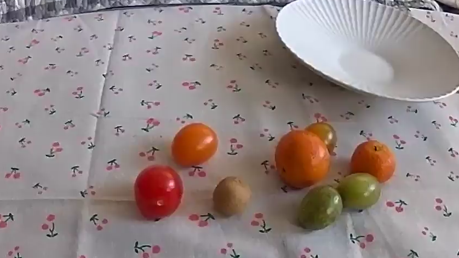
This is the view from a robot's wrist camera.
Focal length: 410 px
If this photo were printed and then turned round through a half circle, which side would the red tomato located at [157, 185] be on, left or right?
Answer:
Right
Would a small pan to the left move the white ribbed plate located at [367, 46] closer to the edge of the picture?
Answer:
Yes
